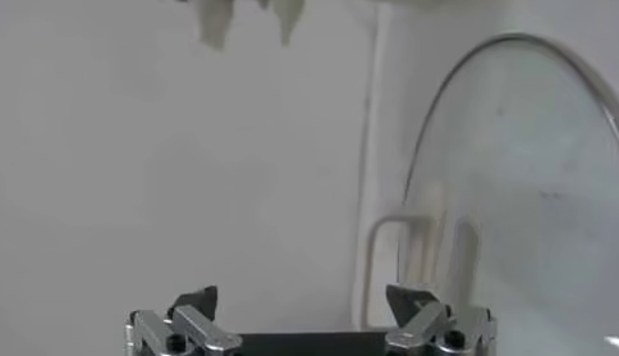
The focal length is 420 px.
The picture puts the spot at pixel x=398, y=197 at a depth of 45 centimetres.
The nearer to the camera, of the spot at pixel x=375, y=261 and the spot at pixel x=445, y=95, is the spot at pixel x=445, y=95.
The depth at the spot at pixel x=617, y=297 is 16 centimetres.
